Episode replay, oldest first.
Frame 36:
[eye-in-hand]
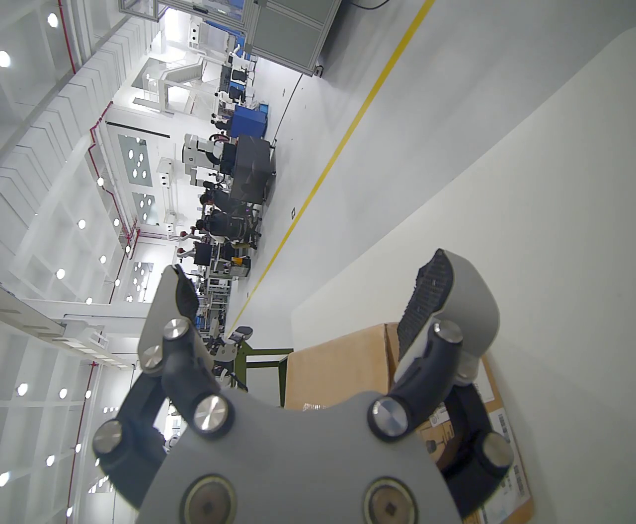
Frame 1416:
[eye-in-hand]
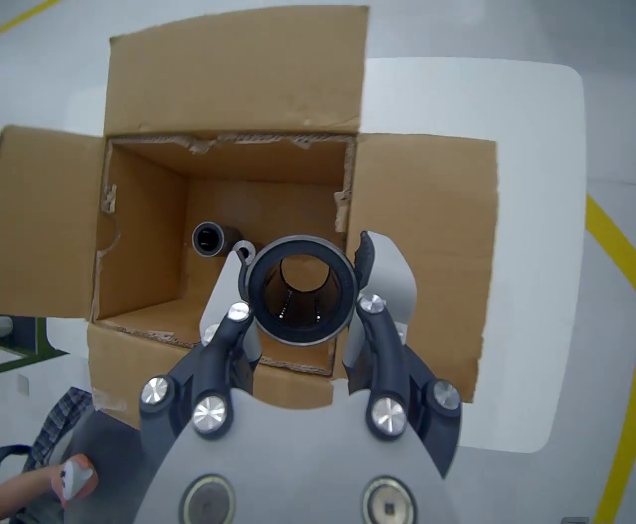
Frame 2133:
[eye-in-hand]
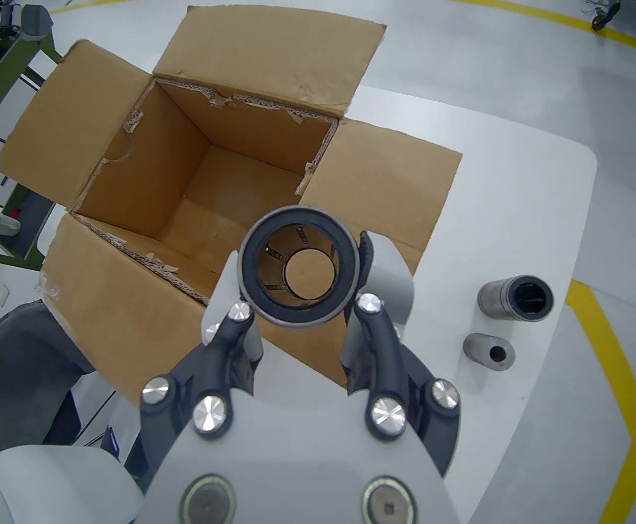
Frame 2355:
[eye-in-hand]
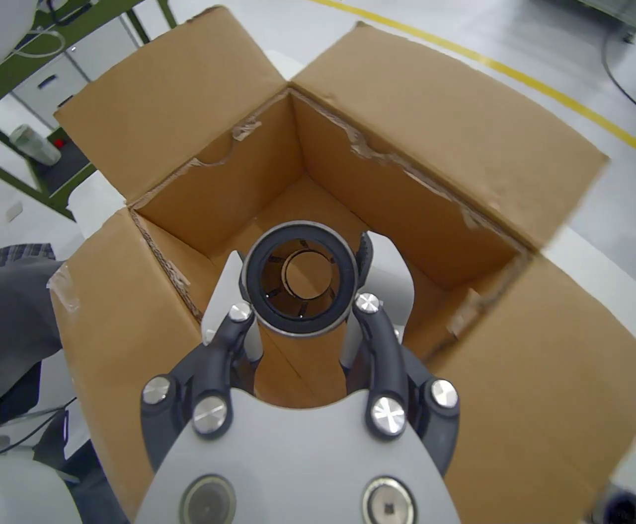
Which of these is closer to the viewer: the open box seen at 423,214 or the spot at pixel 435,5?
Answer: open box seen at 423,214
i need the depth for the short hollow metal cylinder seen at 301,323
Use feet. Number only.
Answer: 0.3
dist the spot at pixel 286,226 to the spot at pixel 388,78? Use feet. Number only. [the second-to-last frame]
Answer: 4.8
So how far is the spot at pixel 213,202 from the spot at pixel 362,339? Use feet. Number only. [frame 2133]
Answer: 1.4
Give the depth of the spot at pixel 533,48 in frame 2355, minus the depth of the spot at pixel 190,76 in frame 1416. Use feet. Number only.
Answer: 3.7
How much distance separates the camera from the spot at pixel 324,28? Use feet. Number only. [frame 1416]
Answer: 0.7
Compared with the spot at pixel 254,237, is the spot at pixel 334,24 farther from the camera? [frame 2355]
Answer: Yep
